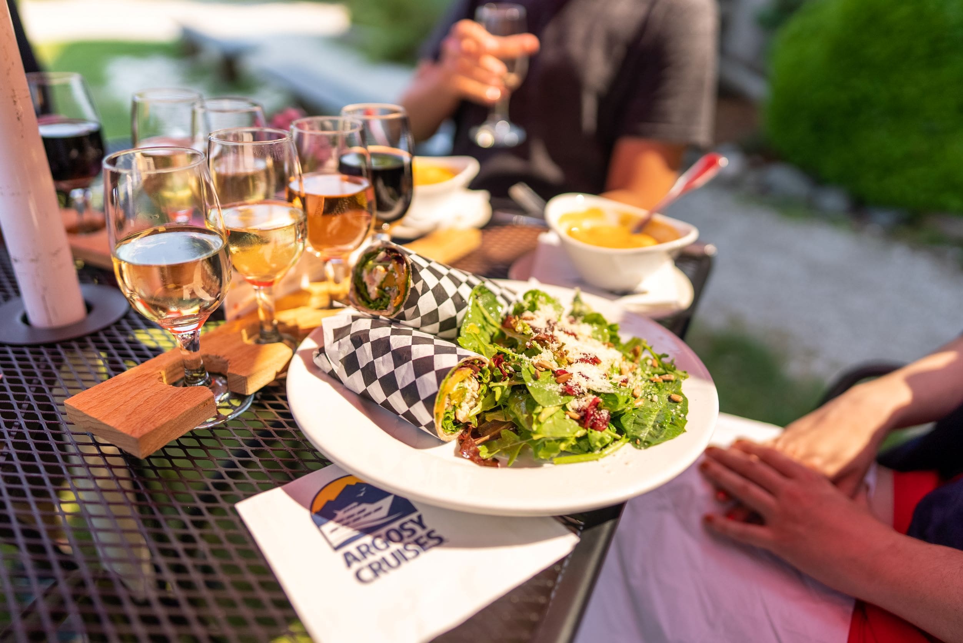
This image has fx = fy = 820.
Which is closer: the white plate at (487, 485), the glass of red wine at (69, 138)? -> the white plate
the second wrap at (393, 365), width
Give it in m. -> 0.051 m
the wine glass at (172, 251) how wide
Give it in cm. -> 7.0 cm
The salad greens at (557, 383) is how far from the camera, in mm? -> 506 mm
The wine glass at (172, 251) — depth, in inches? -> 19.5 in
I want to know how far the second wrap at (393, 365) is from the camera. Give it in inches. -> 19.9 in
